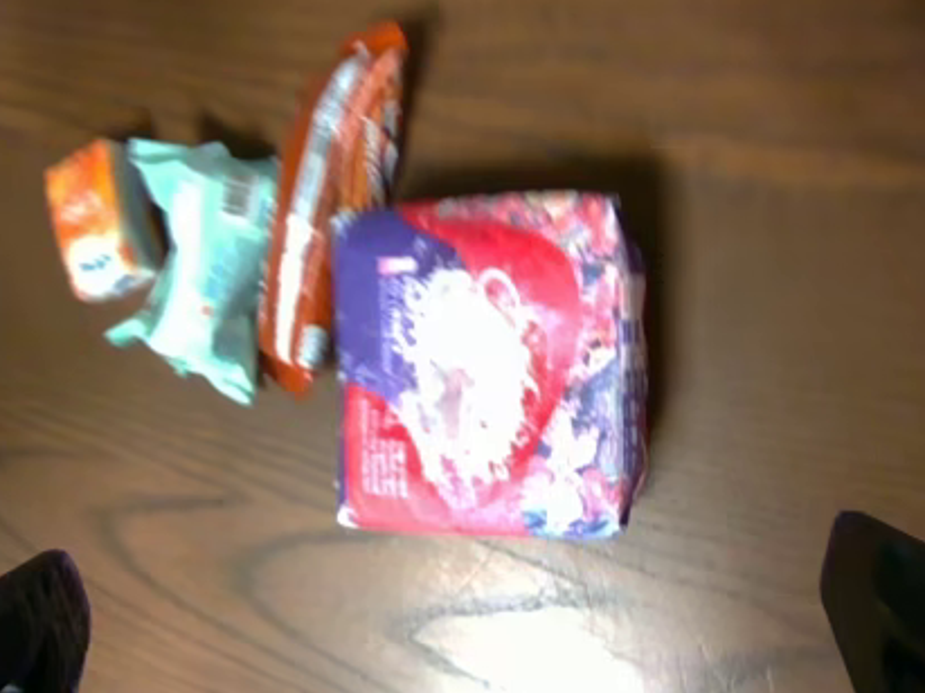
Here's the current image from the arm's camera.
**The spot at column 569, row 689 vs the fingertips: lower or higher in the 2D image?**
Lower.

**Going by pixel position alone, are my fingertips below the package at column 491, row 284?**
Yes.

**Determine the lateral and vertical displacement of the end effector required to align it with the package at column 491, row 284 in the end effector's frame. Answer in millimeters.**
Right: 21 millimeters / down: 28 millimeters.

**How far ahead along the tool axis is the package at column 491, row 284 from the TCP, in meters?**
Approximately 0.184 meters.

